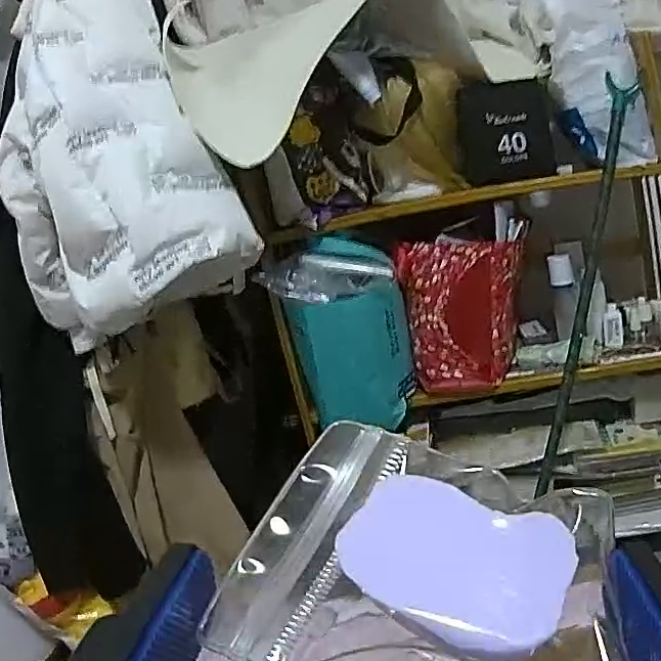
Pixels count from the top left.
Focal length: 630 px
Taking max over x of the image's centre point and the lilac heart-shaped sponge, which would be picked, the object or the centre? The object.
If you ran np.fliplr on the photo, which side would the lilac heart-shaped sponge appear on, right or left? Left.
